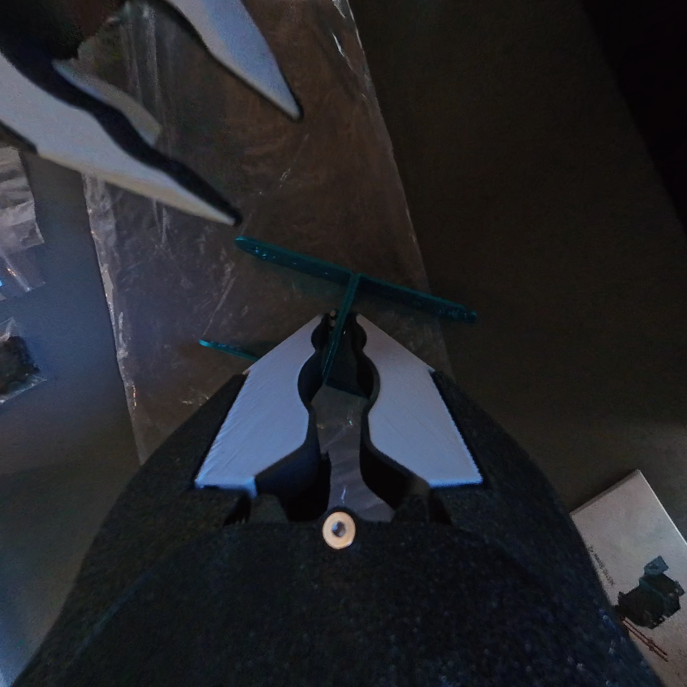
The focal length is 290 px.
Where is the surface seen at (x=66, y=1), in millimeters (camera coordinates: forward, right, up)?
(103, -99, 122)

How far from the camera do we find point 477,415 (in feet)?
0.26

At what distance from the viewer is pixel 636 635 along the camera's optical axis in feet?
0.49

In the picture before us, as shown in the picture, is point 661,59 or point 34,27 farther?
point 661,59

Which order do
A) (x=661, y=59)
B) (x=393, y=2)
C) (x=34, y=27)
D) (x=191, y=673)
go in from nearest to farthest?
(x=191, y=673) → (x=34, y=27) → (x=661, y=59) → (x=393, y=2)

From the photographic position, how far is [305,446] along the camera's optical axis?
0.07m

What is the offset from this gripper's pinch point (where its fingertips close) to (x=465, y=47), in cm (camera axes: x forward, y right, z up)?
(1.8, 7.2, 16.1)

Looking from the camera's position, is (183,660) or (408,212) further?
(408,212)

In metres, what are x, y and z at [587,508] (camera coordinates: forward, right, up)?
(0.155, 0.131, -0.089)

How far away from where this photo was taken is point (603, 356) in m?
0.16

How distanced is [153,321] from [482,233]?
19.2 centimetres

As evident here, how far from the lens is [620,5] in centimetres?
15.7

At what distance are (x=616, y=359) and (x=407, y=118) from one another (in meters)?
0.18

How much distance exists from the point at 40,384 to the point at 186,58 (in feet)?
0.67

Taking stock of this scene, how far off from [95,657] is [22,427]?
0.18m

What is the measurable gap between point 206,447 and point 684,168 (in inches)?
10.36

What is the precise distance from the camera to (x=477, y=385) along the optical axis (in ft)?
0.52

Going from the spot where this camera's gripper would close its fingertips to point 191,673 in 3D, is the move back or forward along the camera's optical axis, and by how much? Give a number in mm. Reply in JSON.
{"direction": "back", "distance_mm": 115}

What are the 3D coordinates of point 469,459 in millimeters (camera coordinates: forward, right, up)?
(68, 30, -27)

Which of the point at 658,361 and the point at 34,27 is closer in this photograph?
the point at 34,27

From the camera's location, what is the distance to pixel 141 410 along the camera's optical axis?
157mm

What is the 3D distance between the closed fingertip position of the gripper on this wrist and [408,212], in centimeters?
7.2

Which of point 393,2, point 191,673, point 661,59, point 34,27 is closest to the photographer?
point 191,673

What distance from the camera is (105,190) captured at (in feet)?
0.54

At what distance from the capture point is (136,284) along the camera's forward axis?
16.1cm

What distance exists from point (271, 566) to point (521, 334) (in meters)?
0.17

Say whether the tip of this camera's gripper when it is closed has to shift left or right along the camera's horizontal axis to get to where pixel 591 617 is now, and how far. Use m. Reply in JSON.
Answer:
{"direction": "right", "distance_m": 0.039}
